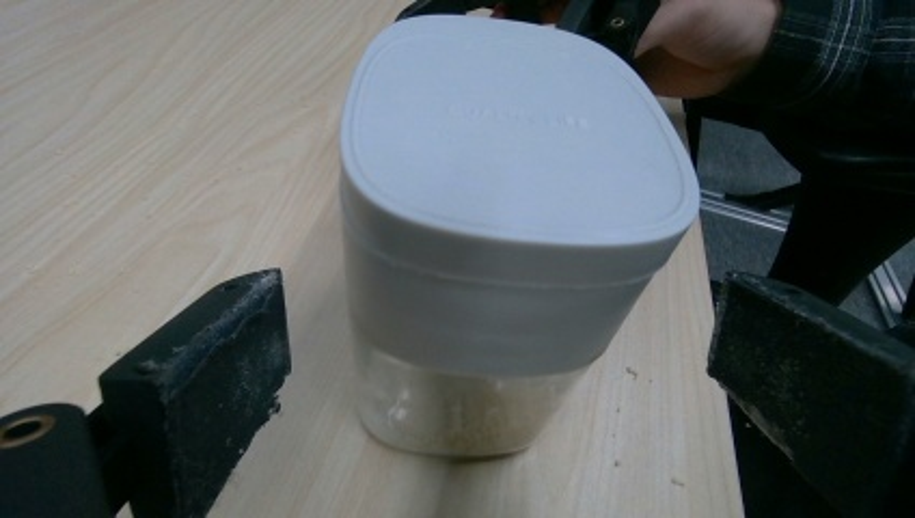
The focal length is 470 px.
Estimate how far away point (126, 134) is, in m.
0.26
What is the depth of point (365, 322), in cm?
11.1
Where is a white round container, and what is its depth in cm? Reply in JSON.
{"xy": [519, 191], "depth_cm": 8.6}
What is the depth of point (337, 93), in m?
0.31
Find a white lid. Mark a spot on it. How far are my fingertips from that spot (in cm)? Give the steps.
Where the fingertips would meet: at (497, 290), depth ≈ 11.4 cm
White lid: at (469, 117), depth ≈ 9.9 cm
Ahead = object depth - fingertip depth = 9.9 - 11.4 = -1.5 cm
Right of the fingertips ≈ -0.7 cm
Down from the fingertips ≈ -3.7 cm
Straight-line distance = sqrt(ahead^2 + right^2 + down^2) = sqrt((-1.5)^2 + (-0.7)^2 + (-3.7)^2) = 4.1 cm
